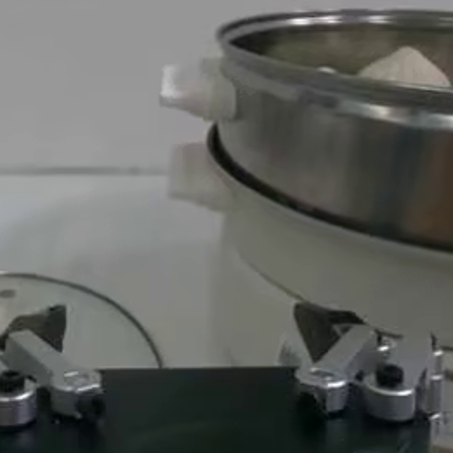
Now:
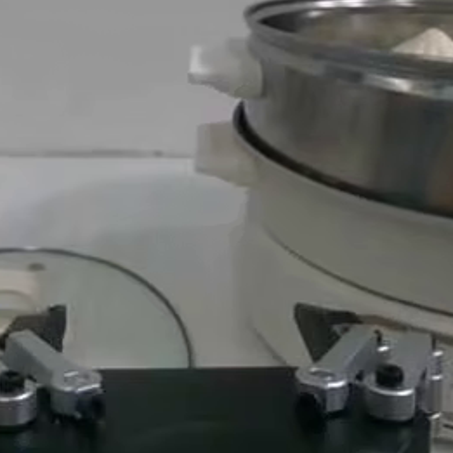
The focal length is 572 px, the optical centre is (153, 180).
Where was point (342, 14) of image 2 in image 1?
[317, 32]
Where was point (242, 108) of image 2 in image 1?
[215, 130]
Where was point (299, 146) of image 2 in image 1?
[273, 172]
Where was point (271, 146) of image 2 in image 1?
[246, 171]
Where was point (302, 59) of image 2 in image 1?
[275, 84]
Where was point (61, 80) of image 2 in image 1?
[33, 97]
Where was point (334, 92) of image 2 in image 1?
[308, 118]
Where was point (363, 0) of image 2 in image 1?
[338, 18]
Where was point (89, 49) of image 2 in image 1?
[61, 66]
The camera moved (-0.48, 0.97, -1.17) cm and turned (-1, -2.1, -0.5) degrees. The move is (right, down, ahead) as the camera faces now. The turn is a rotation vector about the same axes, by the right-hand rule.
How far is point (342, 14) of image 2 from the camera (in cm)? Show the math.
In image 1: (317, 32)
Lens distortion: small
With the camera's turn undone = (317, 32) rotated by (1, 2.1, 0.5) degrees = (342, 21)
Parallax in y = 21 - 14 = 7 px, too small to triangulate
Estimated depth: about 46.8 cm
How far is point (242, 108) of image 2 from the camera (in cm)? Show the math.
In image 1: (215, 130)
Lens distortion: small
With the camera's turn undone = (215, 130) rotated by (1, 2.1, 0.5) degrees = (237, 120)
Parallax in y = 120 - 108 = 12 px
Pixels from centre = 120 - 180 = -60 px
Depth = (focal length * move down - pixels from centre * move ahead) / parallax = (572 * 0.97 - (-60) * (-1.17)) / 12 = (554.84 - 70.2) / 12 = 484.64 / 12 = 40.4 cm
